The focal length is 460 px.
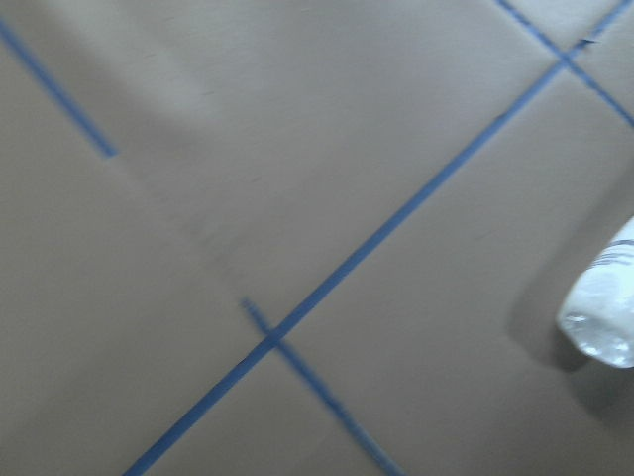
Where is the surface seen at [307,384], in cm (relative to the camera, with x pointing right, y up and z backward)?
(-0.8, -11.2, -36.1)

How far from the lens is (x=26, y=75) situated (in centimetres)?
39.9

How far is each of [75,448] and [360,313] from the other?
0.763 ft

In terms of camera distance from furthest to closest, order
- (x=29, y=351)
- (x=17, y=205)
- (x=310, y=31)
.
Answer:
1. (x=310, y=31)
2. (x=17, y=205)
3. (x=29, y=351)

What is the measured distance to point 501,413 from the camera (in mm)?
373

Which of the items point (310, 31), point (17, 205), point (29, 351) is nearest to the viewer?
point (29, 351)

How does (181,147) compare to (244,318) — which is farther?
(181,147)

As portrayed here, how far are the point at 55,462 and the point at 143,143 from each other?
10.00 inches

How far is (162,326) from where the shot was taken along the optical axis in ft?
1.178

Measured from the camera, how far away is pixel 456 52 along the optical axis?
0.459 meters

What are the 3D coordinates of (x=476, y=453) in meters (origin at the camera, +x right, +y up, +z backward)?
(0.125, -0.167, -0.362)

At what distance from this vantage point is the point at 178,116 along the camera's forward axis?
40.6 cm

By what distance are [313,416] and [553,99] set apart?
378 mm

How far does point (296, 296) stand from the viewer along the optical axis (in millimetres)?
378

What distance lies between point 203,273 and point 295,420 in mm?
136

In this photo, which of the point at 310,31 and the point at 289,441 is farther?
the point at 310,31

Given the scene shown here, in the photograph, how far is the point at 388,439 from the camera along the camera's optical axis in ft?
1.171

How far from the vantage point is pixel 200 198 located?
1.277ft

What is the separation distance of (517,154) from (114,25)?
1.293ft

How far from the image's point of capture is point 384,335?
37.8 cm

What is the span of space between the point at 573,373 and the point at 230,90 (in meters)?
0.387

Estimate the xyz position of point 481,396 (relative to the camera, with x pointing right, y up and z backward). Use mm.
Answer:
(134, -126, -374)

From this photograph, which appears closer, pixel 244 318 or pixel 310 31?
pixel 244 318
